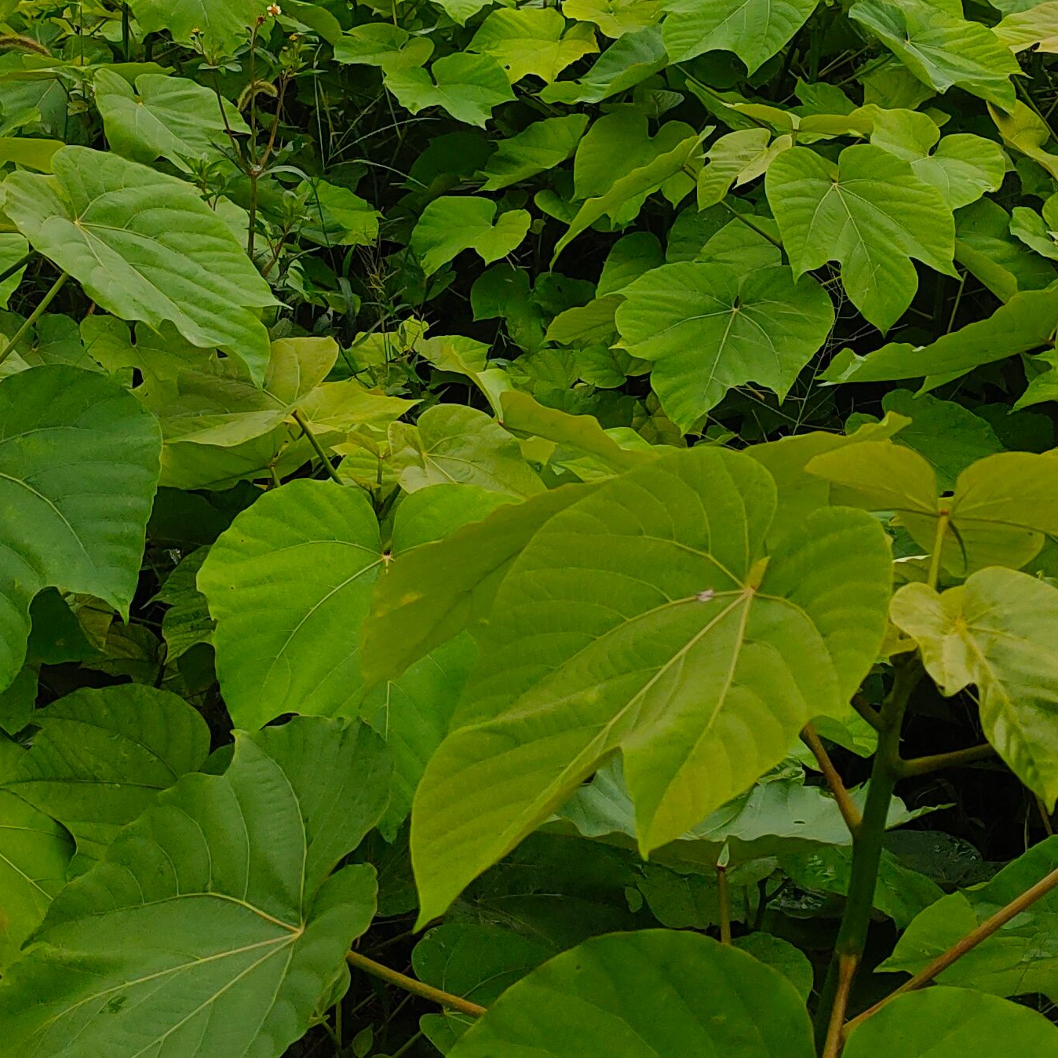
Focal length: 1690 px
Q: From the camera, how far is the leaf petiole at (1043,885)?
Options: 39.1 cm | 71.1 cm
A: 71.1 cm
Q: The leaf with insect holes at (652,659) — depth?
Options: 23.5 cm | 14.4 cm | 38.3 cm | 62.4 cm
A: 62.4 cm
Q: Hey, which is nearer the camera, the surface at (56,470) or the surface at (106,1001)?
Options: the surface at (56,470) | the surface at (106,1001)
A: the surface at (106,1001)
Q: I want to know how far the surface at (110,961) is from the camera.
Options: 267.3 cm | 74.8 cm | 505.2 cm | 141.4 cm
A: 74.8 cm
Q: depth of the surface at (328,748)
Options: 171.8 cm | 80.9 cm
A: 80.9 cm
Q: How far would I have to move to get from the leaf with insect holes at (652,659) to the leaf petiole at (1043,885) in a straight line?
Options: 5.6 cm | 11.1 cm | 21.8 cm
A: 21.8 cm
